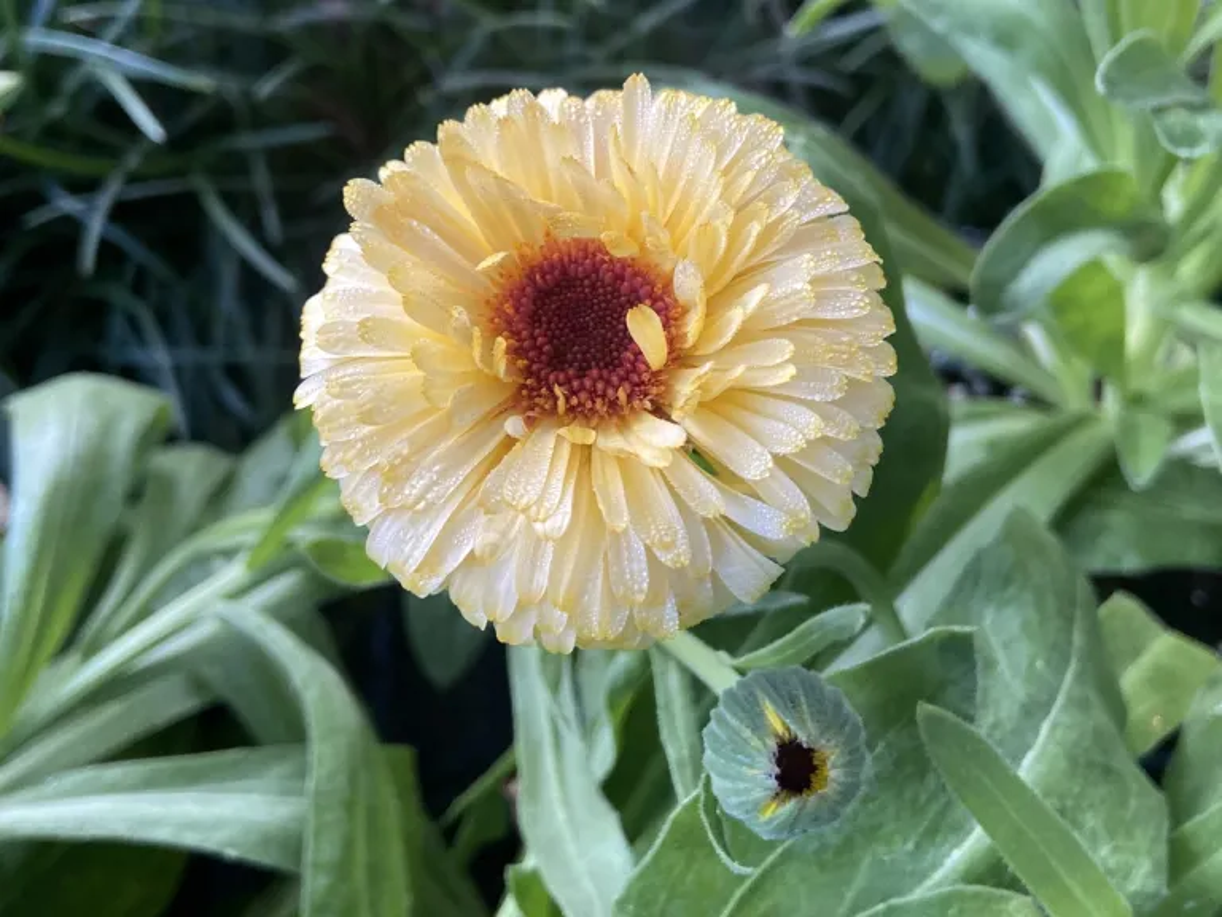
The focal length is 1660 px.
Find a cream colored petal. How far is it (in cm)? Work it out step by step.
Pixel: (656, 515)
Opposite edges: (629, 460), (681, 565)
Size in pixels = sqrt((681 - 629)^2 + (565 - 460)^2) = 117 px
Physical size: about 1.2 cm
Distance = focal length * physical size / size in pixels = 1660 * 1.2 / 117 = 17.0 cm
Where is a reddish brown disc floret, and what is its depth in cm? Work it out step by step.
Pixel: (581, 330)
Opposite edges: (559, 241), (603, 416)
Size in pixels = sqrt((603 - 559)^2 + (416 - 241)^2) = 180 px
Physical size: about 2.1 cm
Distance = focal length * physical size / size in pixels = 1660 * 2.1 / 180 = 19.4 cm
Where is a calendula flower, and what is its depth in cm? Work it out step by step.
Pixel: (597, 363)
Opposite edges: (296, 401), (883, 311)
Size in pixels = sqrt((883 - 296)^2 + (401 - 311)^2) = 594 px
Physical size: about 6.3 cm
Distance = focal length * physical size / size in pixels = 1660 * 6.3 / 594 = 17.6 cm
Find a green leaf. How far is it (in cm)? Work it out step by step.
Pixel: (1054, 710)
Opposite edges: (1003, 529), (1136, 908)
Size in pixels = sqrt((1136 - 1003)^2 + (908 - 529)^2) = 402 px
Physical size: about 4.9 cm
Distance = focal length * physical size / size in pixels = 1660 * 4.9 / 402 = 20.2 cm
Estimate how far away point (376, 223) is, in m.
0.177
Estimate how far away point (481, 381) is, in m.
0.179
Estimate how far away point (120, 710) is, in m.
0.259
